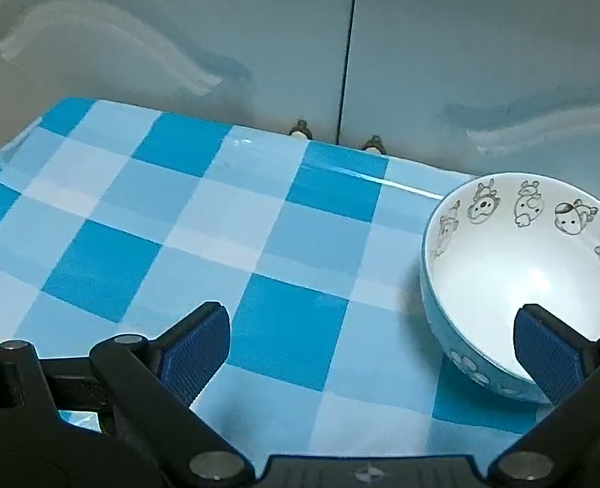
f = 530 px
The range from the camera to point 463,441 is 23 cm.
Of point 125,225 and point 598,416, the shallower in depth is point 598,416.
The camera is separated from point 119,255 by 29 cm.
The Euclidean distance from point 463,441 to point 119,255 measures 21 cm.
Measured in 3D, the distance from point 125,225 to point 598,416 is 28 cm.
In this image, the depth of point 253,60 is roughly 33 cm.
